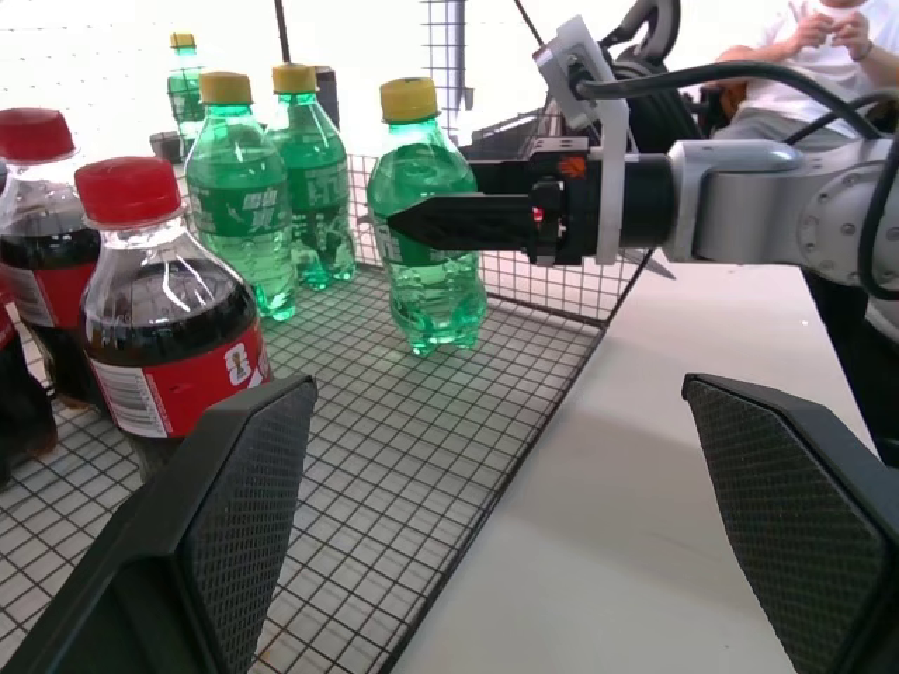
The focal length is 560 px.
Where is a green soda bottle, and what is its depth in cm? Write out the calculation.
Location: (304, 134)
Edge pixels: (289, 63), (335, 279)
Apparent size = sqrt((335 - 289)^2 + (279 - 63)^2) = 221 px
Real size: about 15.5 cm
Distance from the camera = focal length * real size / apparent size = 560 * 15.5 / 221 = 39.3 cm
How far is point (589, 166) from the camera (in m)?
0.26
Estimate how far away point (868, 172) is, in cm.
22.5
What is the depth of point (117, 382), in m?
0.20
